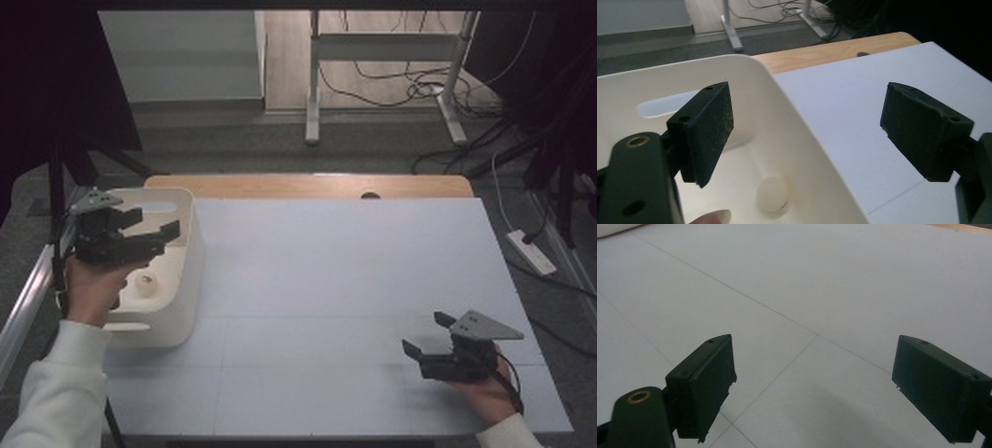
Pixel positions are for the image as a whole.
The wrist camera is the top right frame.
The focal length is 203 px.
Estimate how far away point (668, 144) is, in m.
0.073
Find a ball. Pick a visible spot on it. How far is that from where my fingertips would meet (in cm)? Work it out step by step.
Where the fingertips would meet: pixel (803, 103), depth ≈ 10.8 cm
Ball: pixel (772, 193), depth ≈ 24.3 cm
Forward = object depth - fingertip depth = 24.3 - 10.8 = 13.5 cm
Right of the fingertips ≈ -3.1 cm
Down from the fingertips ≈ 10.2 cm
Straight-line distance = √(forward² + right² + down²) = √(13.5² + (-3.1)² + 10.2²) = 17.2 cm
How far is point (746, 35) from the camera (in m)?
1.775
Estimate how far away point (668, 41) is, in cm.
154.8
